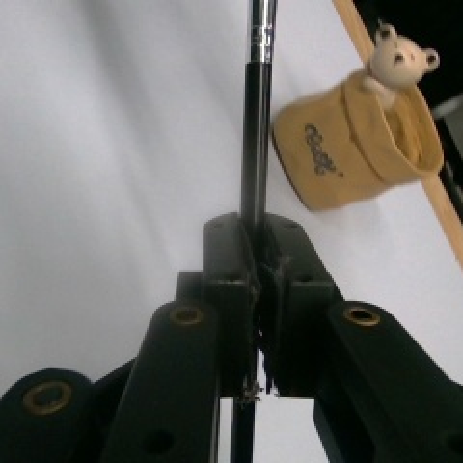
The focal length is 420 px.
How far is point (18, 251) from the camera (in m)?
0.171
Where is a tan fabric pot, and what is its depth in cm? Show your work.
Pixel: (354, 149)
Edges: (281, 164), (427, 112)
Span in the image = sqrt((427 - 281)^2 + (164 - 112)^2) = 155 px
Physical span ≈ 9.9 cm
Depth = focal length * physical span / span in the image = 420 * 9.9 / 155 = 26.8 cm
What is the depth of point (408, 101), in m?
0.273
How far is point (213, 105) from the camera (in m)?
0.265
